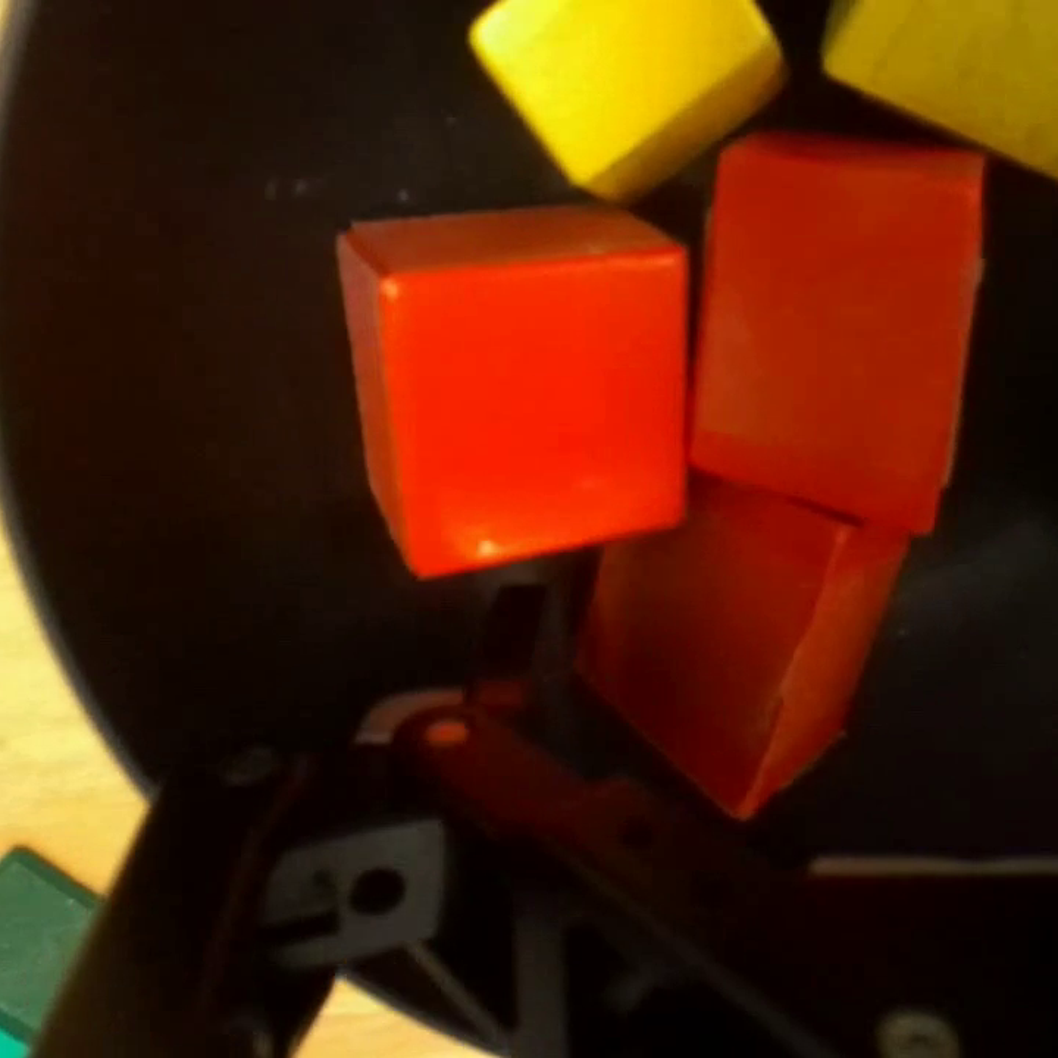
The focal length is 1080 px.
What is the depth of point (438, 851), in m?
0.112
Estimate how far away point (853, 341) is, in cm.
12.5
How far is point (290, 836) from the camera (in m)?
0.099
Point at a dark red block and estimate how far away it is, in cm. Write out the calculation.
Position in the image: (726, 634)
Opposite edges: (593, 595), (855, 687)
Span in the image = √((855 - 593)² + (687 - 595)²) = 278 px
Actual span ≈ 4.0 cm
Distance from the camera = focal length × actual span / span in the image = 1080 × 4.0 / 278 = 15.5 cm
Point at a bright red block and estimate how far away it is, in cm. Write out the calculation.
Position in the image: (542, 397)
Opposite edges: (358, 405), (687, 360)
Span in the image = √((687 - 358)² + (405 - 360)²) = 332 px
Actual span ≈ 3.9 cm
Distance from the camera = focal length × actual span / span in the image = 1080 × 3.9 / 332 = 12.7 cm
